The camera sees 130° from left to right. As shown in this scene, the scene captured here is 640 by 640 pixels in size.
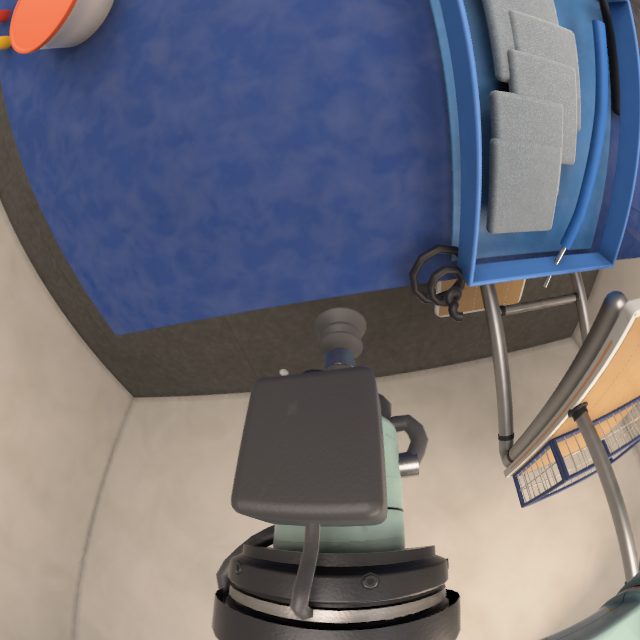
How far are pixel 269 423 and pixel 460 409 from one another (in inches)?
69.60

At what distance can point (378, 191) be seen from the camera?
36.4 cm

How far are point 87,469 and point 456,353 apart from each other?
9.046ft

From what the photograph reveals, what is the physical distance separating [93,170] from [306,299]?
17.29 inches

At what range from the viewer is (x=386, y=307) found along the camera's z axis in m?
1.453

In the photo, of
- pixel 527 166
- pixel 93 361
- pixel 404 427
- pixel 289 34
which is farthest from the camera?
pixel 93 361

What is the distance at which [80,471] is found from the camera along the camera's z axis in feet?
4.241

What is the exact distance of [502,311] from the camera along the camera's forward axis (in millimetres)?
757

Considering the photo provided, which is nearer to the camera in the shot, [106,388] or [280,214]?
[280,214]

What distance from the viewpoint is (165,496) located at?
138.2 cm

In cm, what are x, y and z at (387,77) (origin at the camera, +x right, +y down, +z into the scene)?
(8.5, -30.5, 25.7)

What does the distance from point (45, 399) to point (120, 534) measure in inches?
40.16

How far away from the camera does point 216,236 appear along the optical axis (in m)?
0.406

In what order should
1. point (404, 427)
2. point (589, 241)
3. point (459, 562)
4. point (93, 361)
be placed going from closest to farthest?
point (404, 427) → point (589, 241) → point (459, 562) → point (93, 361)

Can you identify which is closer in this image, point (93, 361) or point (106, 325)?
point (106, 325)

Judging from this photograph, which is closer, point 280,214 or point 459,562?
point 280,214

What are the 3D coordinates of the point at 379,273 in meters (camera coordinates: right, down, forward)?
(0.098, -0.076, 0.453)

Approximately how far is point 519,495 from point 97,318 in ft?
7.691

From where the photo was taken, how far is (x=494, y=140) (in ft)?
0.841

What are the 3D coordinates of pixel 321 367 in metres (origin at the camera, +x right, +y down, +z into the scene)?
(0.009, 0.299, 1.764)

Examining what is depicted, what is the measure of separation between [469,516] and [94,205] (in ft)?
5.815

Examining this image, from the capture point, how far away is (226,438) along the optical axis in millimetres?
1680

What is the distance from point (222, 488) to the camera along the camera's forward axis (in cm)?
141.0
